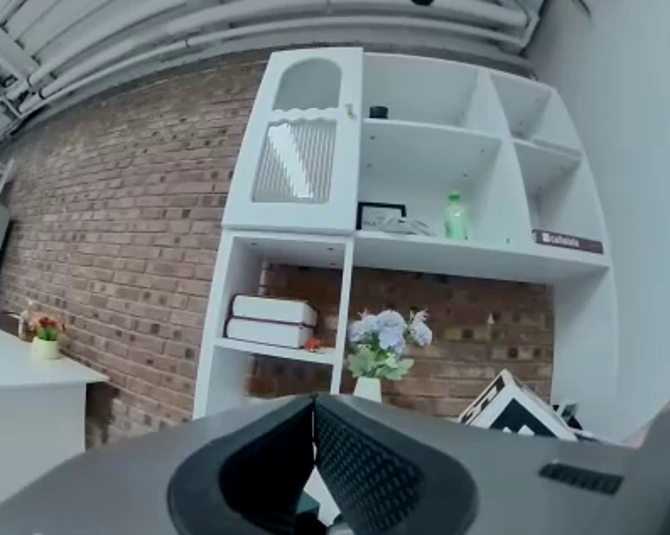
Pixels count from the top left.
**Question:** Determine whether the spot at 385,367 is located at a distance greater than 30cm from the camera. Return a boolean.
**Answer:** true

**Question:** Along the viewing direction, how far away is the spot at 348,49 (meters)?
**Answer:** 0.673m or so.

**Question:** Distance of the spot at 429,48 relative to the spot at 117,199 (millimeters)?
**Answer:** That's roughly 1823mm.

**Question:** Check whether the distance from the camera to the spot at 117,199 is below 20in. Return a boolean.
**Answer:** false

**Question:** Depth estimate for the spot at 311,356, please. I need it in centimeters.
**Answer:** Estimated at 47.7cm.

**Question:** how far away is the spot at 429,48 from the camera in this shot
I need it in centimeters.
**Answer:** Around 113.2cm.

